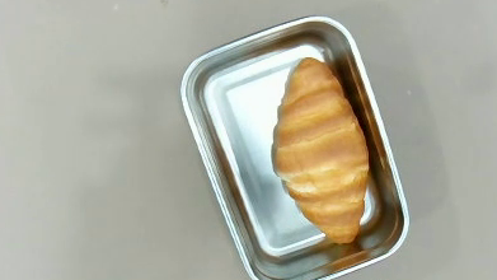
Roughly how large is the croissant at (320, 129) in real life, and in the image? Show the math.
True size ≈ 12.7 cm
Edges: (320, 63), (320, 229)
Apparent size = 229 - 63 = 166 px
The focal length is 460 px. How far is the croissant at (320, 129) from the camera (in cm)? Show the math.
Depth = focal length × true size / apparent size = 460 × 12.7 / 166 = 35.2 cm
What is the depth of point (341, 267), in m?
0.337
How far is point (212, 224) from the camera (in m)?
0.386
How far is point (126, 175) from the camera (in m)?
0.382
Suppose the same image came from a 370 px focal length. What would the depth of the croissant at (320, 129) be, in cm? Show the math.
Depth = focal length × true size / apparent size = 370 × 12.7 / 166 = 28.3 cm
